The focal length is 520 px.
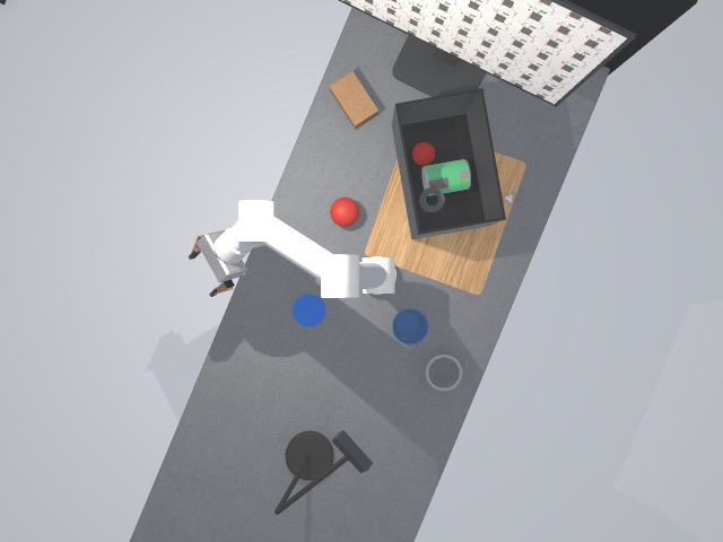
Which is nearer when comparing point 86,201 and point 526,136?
point 526,136

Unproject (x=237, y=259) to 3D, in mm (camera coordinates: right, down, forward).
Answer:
(-257, -25, 1075)

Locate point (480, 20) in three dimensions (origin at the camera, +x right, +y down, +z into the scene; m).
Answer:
(0.242, -0.508, 1.052)

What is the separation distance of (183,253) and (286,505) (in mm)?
1156

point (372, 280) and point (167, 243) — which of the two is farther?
point (167, 243)

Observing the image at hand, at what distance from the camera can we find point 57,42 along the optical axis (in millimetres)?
1965

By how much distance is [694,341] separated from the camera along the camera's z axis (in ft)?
6.355

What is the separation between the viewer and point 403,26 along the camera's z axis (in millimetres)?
1225

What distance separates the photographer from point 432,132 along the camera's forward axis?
133.2 cm

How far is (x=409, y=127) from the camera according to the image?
52.45 inches

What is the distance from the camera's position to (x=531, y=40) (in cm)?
103.2

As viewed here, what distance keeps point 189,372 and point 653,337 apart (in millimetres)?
1747

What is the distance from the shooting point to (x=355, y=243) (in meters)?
1.335

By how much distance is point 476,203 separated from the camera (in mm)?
1330

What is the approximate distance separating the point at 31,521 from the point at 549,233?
88.03 inches

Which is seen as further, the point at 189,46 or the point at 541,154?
the point at 189,46

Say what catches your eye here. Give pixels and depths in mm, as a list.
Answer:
- box [354,99]: 1299 mm
- cup [410,326]: 1329 mm
- can [447,176]: 1257 mm
- ball [424,154]: 1276 mm

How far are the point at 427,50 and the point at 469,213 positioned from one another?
1.419 feet
